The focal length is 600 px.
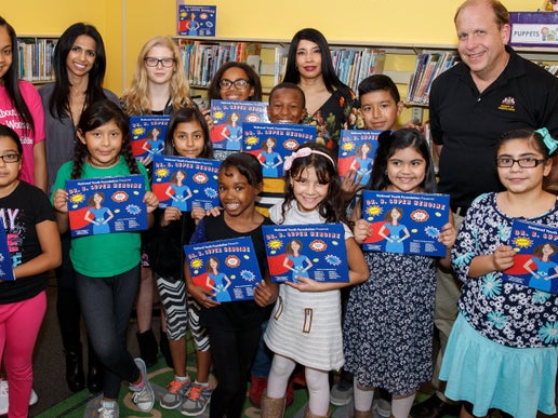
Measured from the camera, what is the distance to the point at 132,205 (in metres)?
2.68

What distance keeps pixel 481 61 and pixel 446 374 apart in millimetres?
1438

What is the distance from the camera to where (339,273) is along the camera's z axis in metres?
2.48

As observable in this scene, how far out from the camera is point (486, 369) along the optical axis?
246 centimetres

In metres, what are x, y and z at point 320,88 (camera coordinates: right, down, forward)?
(0.24, -0.71, 3.56)

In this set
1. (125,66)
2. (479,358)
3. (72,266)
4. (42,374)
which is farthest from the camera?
(125,66)

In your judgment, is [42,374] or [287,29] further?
[287,29]

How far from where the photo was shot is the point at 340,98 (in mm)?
3457

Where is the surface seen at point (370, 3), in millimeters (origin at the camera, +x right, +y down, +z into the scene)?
(804, -1813, 5349)

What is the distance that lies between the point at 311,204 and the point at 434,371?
52.1 inches

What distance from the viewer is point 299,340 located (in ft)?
8.61

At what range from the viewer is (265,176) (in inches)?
121

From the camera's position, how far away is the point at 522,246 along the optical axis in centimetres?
226

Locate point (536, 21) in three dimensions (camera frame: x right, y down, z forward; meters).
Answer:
(1.84, -1.34, 4.37)

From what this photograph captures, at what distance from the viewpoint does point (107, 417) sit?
2.98m

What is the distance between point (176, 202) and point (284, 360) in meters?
0.90

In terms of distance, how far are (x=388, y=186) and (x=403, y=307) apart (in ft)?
1.82

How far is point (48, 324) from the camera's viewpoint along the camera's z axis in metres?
4.18

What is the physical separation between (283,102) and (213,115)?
383mm

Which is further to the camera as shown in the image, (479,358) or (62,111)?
(62,111)

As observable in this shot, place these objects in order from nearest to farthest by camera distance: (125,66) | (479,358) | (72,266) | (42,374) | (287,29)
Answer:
(479,358), (72,266), (42,374), (287,29), (125,66)

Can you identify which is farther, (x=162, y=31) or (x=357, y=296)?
(x=162, y=31)

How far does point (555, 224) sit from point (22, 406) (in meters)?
2.44
